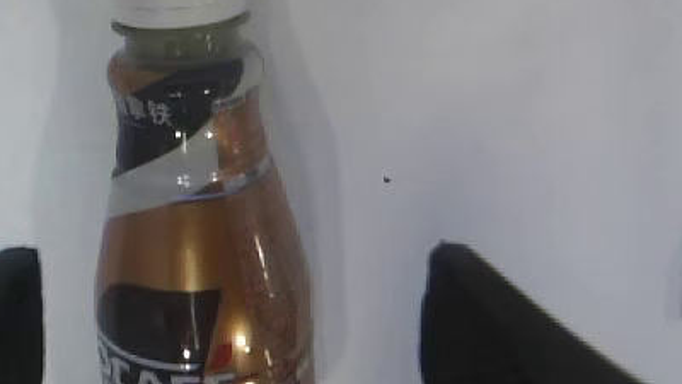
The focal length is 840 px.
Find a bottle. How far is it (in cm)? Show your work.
Location: (205, 321)
Edges: (105, 235), (294, 224)
Size in the image = sqrt((294 - 105)^2 + (235 - 224)^2) = 189 px
Real size ≈ 4.8 cm
Depth = focal length * real size / size in the image = 840 * 4.8 / 189 = 21.3 cm
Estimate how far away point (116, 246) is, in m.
0.21
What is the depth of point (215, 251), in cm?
19.9
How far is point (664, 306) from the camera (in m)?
0.28
